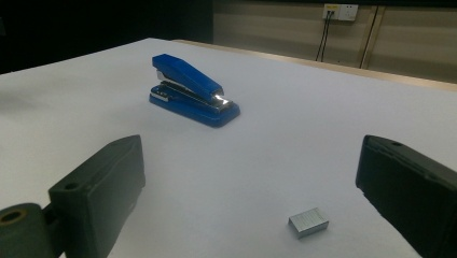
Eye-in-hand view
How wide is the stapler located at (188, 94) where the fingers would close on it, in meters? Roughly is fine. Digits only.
0.06
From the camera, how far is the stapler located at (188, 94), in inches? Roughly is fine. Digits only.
12
